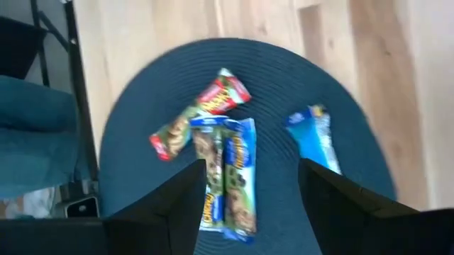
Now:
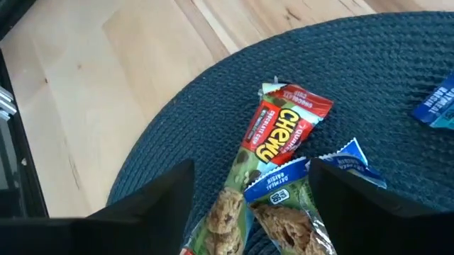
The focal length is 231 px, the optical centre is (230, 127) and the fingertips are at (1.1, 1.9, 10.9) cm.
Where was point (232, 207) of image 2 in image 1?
[181, 125]
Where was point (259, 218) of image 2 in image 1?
[193, 135]
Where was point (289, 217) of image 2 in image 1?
[206, 140]
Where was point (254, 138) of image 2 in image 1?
[204, 97]
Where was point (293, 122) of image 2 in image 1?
[226, 97]
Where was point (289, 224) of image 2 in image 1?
[205, 143]
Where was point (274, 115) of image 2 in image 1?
[219, 90]
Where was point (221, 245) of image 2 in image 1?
[171, 139]
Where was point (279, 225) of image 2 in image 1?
[199, 141]
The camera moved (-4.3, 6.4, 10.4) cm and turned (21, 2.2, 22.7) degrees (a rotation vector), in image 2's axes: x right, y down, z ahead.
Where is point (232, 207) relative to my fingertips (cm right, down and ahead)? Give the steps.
In image 1: (181, 125)
Lens distortion: small
Without the rotation = (181, 125) rotated by (-21, -2.2, -22.7) degrees = (188, 235)
Parallax in x = 188 - 232 = -44 px
Pixels from centre = 188 - 230 = -42 px
Depth = (focal length * move right - pixels from centre * move ahead) / parallax = (231 * (-4.3) - (-42) * 10.4) / (-44) = (-993.3 - (-436.8)) / (-44) = -556.5 / (-44) = 12.6 cm
Right of the camera = (x - centre x) * depth / focal length = (232 - 230) * 12.6 / 231 = 0.1 cm
Down from the camera = (y - centre y) * depth / focal length = (207 - 127) * 12.6 / 231 = 4.4 cm
Offset = (right, down, depth) - fingertips = (0.1, 4.4, 12.6) - (1.1, 1.9, 10.9) = (-1.0, 2.5, 1.7) cm
Would closing now pinch that exact spot? no
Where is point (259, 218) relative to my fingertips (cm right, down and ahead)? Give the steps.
In image 1: (193, 135)
Lens distortion: small
Without the rotation = (193, 135) rotated by (-21, -2.2, -22.7) degrees = (204, 241)
Parallax in x = 204 - 259 = -55 px
Pixels from centre = 204 - 230 = -26 px
Depth = (focal length * move right - pixels from centre * move ahead) / parallax = (231 * (-4.3) - (-26) * 10.4) / (-55) = (-993.3 - (-270.4)) / (-55) = -722.9 / (-55) = 13.1 cm
Right of the camera = (x - centre x) * depth / focal length = (259 - 230) * 13.1 / 231 = 1.6 cm
Down from the camera = (y - centre y) * depth / focal length = (218 - 127) * 13.1 / 231 = 5.2 cm
Offset = (right, down, depth) - fingertips = (1.6, 5.2, 13.1) - (1.1, 1.9, 10.9) = (0.5, 3.3, 2.2) cm
Would closing now pinch that exact spot? no
